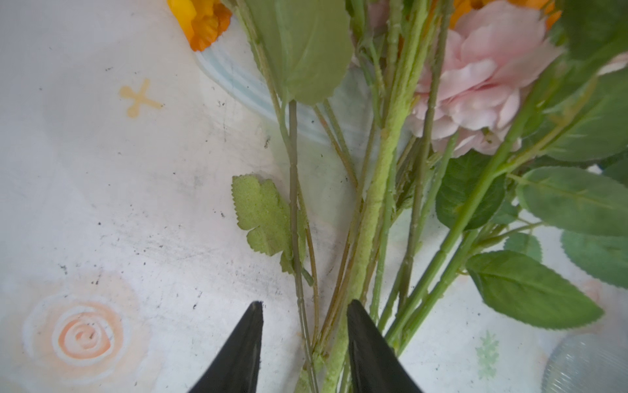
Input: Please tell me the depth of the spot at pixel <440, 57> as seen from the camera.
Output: around 10.3 centimeters
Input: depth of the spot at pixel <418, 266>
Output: around 16.5 centimeters
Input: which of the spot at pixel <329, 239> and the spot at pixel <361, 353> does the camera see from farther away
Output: the spot at pixel <329, 239>
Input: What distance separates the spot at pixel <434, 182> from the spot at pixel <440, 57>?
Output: around 7.0 centimeters
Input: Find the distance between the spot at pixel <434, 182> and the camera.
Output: around 14.4 centimeters
